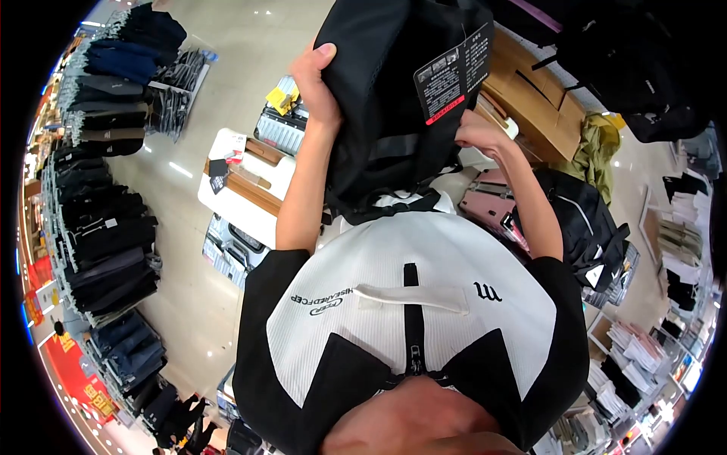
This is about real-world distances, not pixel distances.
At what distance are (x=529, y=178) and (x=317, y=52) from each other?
13.58 inches

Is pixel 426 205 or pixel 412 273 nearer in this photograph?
pixel 412 273

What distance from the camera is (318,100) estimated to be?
190 millimetres

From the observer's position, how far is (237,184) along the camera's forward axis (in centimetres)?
72.4

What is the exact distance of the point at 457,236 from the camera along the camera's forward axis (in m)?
0.33

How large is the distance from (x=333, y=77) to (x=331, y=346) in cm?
23.8

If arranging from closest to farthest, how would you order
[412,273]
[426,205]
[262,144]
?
1. [412,273]
2. [426,205]
3. [262,144]

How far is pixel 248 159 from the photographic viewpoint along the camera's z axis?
0.71 m

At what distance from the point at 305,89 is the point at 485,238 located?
1.006 ft

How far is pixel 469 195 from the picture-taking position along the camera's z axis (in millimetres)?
1361

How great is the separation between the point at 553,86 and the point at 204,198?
5.773ft

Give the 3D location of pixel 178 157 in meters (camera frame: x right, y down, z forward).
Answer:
(-2.262, -0.872, 1.886)

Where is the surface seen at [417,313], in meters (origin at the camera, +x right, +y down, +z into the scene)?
(0.041, 0.074, 0.203)

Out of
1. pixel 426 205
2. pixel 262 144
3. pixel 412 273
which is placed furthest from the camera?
pixel 262 144

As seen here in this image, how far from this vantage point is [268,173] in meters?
0.71

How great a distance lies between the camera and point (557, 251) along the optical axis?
12.80 inches

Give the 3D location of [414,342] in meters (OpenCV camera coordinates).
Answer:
(0.035, 0.091, 0.178)

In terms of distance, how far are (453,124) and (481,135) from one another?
0.158ft

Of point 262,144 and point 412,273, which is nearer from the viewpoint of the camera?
point 412,273

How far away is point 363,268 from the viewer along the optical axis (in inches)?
11.09

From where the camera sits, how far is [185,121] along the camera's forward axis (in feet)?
4.89

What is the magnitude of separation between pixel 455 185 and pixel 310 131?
4.870 feet

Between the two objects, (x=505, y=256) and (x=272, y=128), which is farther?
(x=272, y=128)
